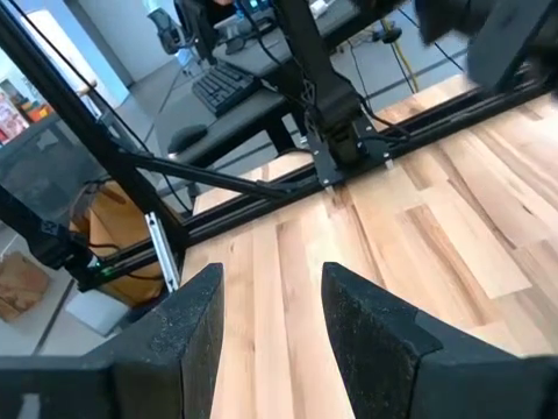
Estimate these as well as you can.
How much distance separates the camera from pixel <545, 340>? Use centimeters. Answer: 36.4 cm.
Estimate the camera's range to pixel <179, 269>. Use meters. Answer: 0.699 m.
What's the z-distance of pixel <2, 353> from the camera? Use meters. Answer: 2.265 m.
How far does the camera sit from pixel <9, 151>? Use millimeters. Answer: 1039 mm.
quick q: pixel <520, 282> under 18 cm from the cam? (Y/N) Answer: N.
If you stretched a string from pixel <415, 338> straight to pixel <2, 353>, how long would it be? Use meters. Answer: 3.000 m.
